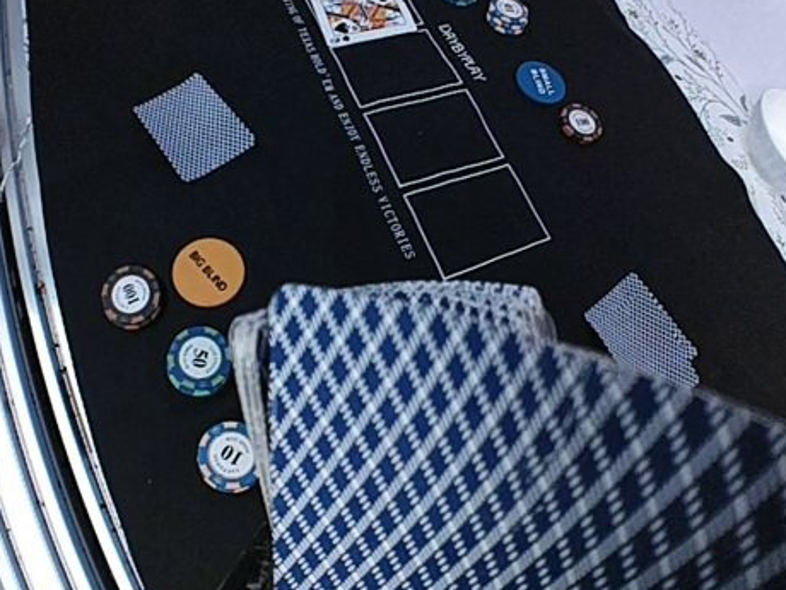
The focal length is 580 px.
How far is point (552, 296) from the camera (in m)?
0.415
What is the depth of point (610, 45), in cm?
54.9
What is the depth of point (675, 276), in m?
0.445
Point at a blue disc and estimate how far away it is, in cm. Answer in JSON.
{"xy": [542, 82], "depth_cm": 50.0}
